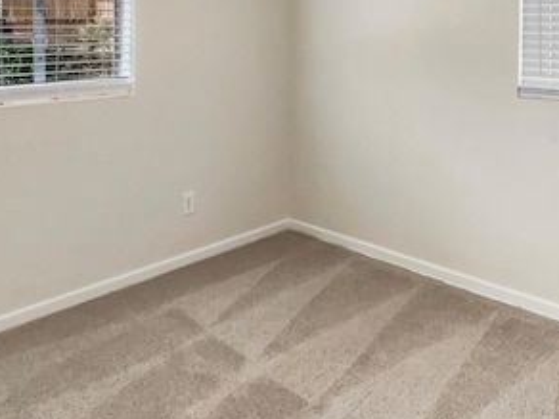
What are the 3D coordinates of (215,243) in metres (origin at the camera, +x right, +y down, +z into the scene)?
(-0.38, 0.20, 3.99)

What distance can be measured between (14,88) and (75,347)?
1.18 m

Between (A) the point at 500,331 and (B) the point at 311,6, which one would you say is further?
(B) the point at 311,6

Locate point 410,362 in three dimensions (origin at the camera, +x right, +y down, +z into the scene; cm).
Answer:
(54, 62, 274)

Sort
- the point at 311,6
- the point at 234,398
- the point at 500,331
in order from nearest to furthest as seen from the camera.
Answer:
1. the point at 234,398
2. the point at 500,331
3. the point at 311,6

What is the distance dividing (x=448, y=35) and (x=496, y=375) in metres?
1.67

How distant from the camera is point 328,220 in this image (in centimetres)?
419

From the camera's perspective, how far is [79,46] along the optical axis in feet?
10.5

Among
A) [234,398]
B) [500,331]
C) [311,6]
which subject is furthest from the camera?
[311,6]

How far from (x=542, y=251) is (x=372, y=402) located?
4.02 feet

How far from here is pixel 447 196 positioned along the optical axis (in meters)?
3.48

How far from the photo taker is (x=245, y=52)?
392cm

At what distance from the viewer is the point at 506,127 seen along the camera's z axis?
3151mm

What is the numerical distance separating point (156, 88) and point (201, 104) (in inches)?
13.1

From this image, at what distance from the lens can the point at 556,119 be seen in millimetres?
2961

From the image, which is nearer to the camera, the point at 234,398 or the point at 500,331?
the point at 234,398

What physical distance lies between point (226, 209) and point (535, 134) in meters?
1.83

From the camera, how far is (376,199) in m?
3.86

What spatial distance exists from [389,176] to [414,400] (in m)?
1.56

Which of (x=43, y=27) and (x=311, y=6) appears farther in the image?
(x=311, y=6)

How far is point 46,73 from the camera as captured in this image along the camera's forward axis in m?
3.11

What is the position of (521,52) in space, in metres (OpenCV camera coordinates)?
(1.14, -0.74, 3.04)

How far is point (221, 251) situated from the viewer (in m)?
4.01
